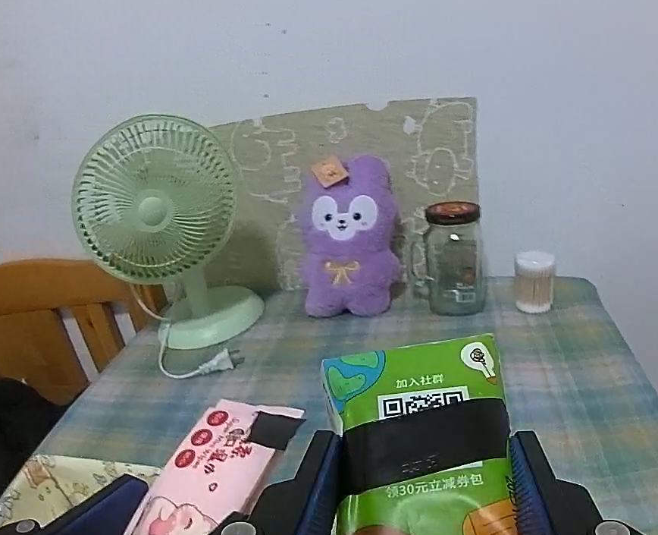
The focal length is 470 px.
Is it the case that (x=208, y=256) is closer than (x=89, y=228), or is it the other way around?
(x=89, y=228)

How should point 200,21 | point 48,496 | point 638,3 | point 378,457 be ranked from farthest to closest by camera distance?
point 200,21 > point 638,3 > point 48,496 > point 378,457

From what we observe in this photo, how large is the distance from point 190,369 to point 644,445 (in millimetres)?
530

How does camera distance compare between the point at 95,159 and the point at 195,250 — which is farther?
the point at 195,250

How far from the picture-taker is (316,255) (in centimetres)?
64.4

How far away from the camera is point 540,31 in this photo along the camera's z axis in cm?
54.8

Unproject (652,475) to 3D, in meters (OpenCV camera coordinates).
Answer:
(0.260, 0.167, 0.286)

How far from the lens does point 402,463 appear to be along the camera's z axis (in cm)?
10.2

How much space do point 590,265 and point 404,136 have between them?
350 mm

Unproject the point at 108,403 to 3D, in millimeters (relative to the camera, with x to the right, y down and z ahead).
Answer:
(-294, 162, 541)

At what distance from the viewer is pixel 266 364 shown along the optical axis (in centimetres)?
56.7

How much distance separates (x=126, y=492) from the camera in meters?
0.134

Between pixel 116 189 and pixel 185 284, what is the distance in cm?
20.0

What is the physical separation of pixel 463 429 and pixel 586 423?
1.135ft

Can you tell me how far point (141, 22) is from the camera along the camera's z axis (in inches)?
25.68

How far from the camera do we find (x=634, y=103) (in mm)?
548

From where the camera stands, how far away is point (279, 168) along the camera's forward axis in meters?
0.704

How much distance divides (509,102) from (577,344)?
0.348 metres

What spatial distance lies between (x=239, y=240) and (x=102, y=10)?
49.3 centimetres

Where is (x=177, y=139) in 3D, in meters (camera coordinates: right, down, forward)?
(-0.184, -0.154, 0.525)

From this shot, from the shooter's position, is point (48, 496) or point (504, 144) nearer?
point (48, 496)

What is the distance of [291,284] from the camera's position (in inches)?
30.36

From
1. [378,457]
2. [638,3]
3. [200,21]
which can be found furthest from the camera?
[200,21]
